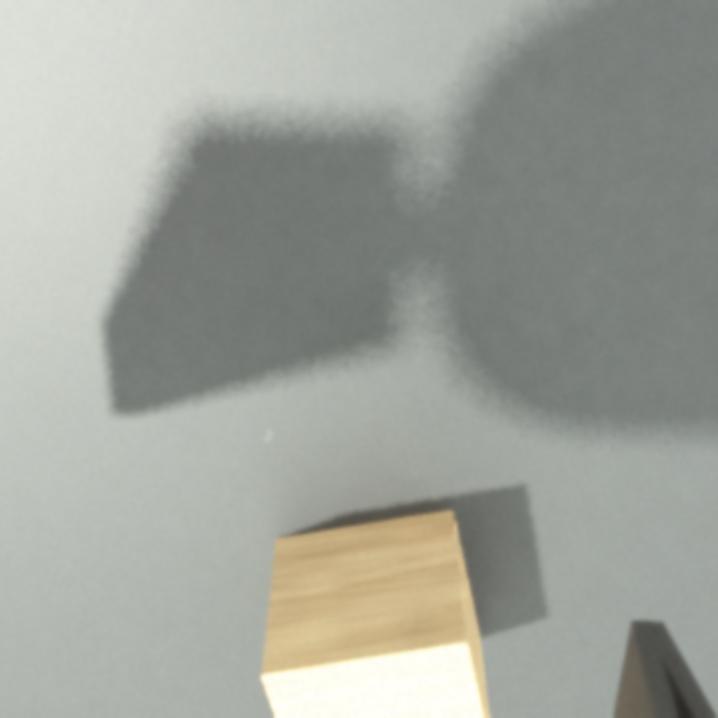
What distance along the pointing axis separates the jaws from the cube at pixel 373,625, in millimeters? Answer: ~23 mm
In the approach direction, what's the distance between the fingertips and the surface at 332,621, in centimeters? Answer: ~2.4 cm
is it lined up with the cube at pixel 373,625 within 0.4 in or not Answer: nope
